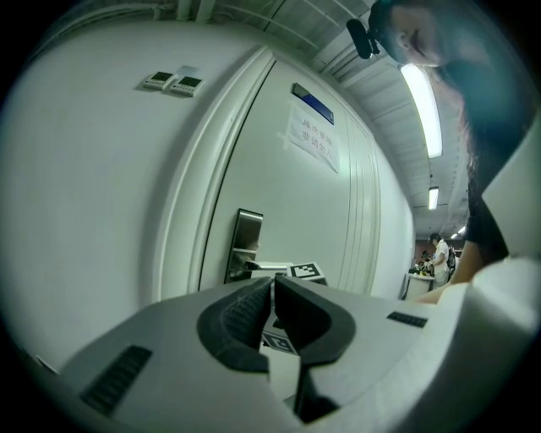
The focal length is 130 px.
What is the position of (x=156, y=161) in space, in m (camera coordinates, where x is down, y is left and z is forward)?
(-0.129, 0.276, 0.232)

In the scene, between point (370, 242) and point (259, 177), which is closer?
point (259, 177)

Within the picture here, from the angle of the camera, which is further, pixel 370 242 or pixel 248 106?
pixel 370 242

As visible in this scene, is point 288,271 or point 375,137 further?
point 375,137

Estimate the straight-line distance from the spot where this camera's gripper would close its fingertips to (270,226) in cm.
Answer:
25.7

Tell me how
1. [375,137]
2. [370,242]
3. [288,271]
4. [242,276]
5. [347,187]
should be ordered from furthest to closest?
1. [375,137]
2. [370,242]
3. [347,187]
4. [242,276]
5. [288,271]

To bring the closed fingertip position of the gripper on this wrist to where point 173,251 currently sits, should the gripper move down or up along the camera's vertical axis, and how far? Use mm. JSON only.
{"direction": "down", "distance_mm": 26}

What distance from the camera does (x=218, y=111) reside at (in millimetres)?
289

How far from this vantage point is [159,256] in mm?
213

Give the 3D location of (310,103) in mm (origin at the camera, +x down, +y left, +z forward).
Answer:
(-554, -194, 497)

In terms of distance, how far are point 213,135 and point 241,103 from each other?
174mm

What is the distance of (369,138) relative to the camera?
0.839 m

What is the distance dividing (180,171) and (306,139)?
451 millimetres

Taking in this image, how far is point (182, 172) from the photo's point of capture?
245 millimetres

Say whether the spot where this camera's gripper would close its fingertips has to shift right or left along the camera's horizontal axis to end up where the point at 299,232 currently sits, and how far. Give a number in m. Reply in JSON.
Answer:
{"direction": "right", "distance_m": 0.085}

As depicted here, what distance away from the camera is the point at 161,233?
219 mm

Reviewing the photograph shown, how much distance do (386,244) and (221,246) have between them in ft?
4.033

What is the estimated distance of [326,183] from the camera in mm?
495

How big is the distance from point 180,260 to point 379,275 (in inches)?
48.18

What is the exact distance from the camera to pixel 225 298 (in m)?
0.067

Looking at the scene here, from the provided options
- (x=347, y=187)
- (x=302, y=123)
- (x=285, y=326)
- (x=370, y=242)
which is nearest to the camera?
(x=285, y=326)

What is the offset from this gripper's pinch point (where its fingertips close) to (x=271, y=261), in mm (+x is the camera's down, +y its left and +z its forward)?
(83, 7, 251)

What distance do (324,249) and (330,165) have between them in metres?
0.368

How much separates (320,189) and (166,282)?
1.833 ft

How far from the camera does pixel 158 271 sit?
20.9 centimetres

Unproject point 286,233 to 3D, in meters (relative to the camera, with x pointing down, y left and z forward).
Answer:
(0.057, -0.048, 0.390)

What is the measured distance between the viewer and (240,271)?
30.8 cm
